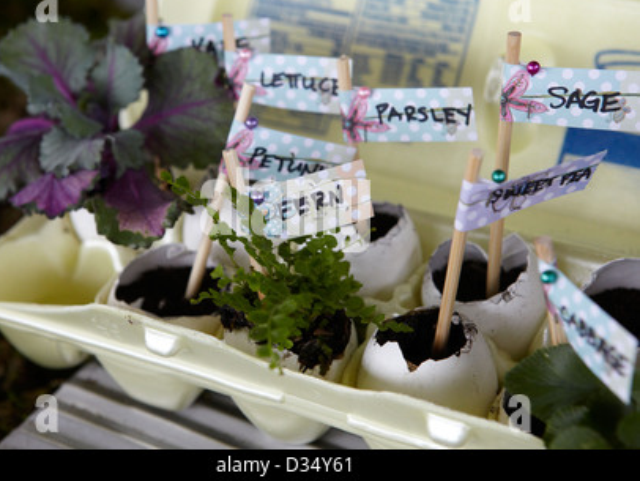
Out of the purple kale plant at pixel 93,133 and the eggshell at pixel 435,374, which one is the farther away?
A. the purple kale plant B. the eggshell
A
